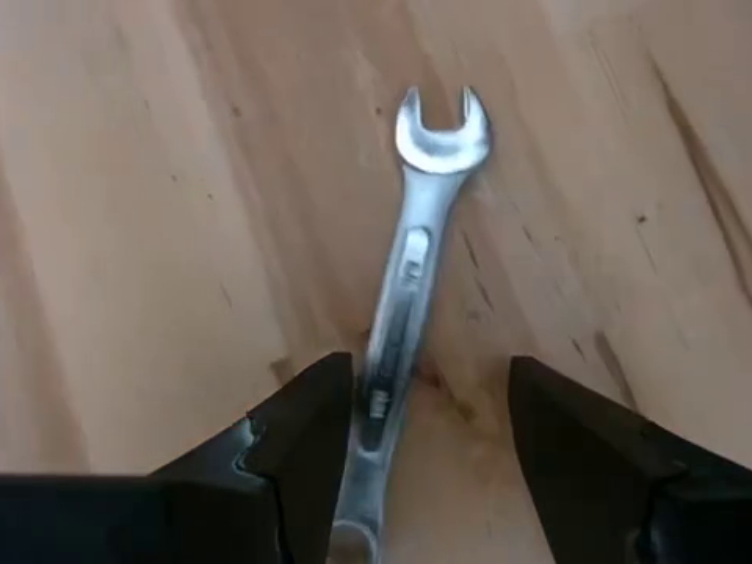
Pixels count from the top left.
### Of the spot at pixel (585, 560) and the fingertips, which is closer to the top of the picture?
The fingertips.

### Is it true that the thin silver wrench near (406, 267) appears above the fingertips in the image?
Yes.

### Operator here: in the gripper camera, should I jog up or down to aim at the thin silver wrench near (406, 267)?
Up.

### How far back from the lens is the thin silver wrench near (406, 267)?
11 centimeters.

